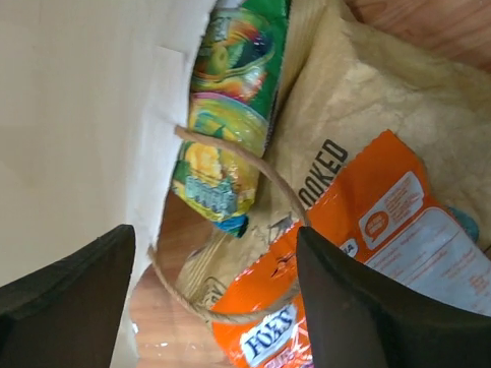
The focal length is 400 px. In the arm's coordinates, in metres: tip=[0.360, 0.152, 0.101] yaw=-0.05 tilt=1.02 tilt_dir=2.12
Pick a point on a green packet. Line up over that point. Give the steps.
Green packet: pixel (237, 70)
Where the gripper would land: (290, 220)
Gap right in the image ≈ -0.021 m
Gap up in the image ≈ 0.070 m
Image right, in the arm's axes = (cos(yaw), sin(yaw)) = (cos(-0.05), sin(-0.05)) = (0.999, -0.050)
Image up, in the arm's axes = (-sin(yaw), cos(yaw)) = (0.050, 0.999)
Move = gap right × image right + gap up × image up = -0.021 × (0.999, -0.050) + 0.070 × (0.050, 0.999) = (-0.017, 0.071) m
Goal = tip + move = (0.360, 0.152) + (-0.017, 0.071) = (0.343, 0.223) m
Length of the move = √((-0.017)² + 0.071²) = 0.073 m
Lined up before moving (within 0.02 m)? 0.073 ≥ 0.02, so no
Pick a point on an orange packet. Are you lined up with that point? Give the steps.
Orange packet: pixel (379, 212)
Where the gripper would land: (290, 220)
Gap right in the image ≈ 0.047 m
Gap up in the image ≈ 0.010 m
Image right, in the arm's axes = (cos(yaw), sin(yaw)) = (cos(-0.05), sin(-0.05)) = (0.999, -0.050)
Image up, in the arm's axes = (-sin(yaw), cos(yaw)) = (0.050, 0.999)
Move = gap right × image right + gap up × image up = 0.047 × (0.999, -0.050) + 0.010 × (0.050, 0.999) = (0.047, 0.008) m
Goal = tip + move = (0.360, 0.152) + (0.047, 0.008) = (0.407, 0.160) m
Length of the move = √(0.047² + 0.008²) = 0.048 m
Lined up (within 0.02 m)? 0.048 ≥ 0.02, so no
